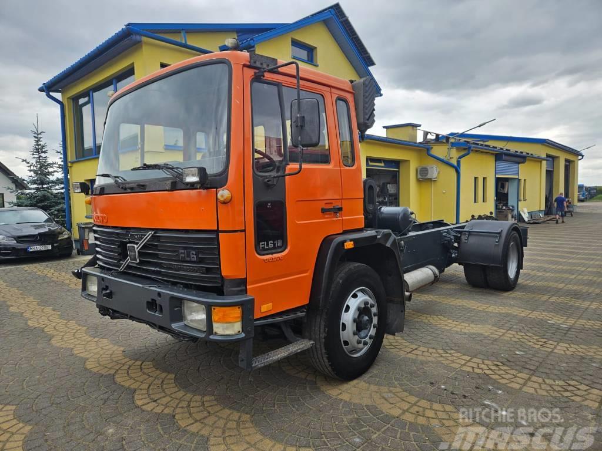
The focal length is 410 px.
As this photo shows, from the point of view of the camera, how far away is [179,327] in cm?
283

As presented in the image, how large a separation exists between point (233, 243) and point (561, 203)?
2485 cm

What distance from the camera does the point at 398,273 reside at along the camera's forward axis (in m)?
4.12

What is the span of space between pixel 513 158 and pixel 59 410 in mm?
23948

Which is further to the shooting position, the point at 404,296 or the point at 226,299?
the point at 404,296

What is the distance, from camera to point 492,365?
3.89m

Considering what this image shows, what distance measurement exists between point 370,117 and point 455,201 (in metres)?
14.9

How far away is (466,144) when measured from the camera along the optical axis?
17.5 m

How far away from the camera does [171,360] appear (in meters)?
4.17

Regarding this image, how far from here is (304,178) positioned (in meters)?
3.27

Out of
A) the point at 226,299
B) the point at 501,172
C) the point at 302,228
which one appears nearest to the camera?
the point at 226,299

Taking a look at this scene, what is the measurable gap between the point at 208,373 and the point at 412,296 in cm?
382

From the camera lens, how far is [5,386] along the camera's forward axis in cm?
371

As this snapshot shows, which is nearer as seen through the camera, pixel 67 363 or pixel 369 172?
pixel 67 363

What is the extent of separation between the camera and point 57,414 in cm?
319

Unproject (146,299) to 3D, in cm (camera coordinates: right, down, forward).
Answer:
(-113, 54, 303)

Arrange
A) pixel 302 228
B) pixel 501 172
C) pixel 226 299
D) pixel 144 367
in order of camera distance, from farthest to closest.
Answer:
1. pixel 501 172
2. pixel 144 367
3. pixel 302 228
4. pixel 226 299

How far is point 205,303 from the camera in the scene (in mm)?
2672

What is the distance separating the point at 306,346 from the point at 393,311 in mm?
1307

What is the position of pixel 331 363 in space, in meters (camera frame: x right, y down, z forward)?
(0.25, 1.13, 3.38)

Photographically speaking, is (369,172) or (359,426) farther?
(369,172)

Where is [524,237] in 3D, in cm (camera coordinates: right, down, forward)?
(394, 21, 731)

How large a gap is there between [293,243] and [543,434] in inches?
85.1
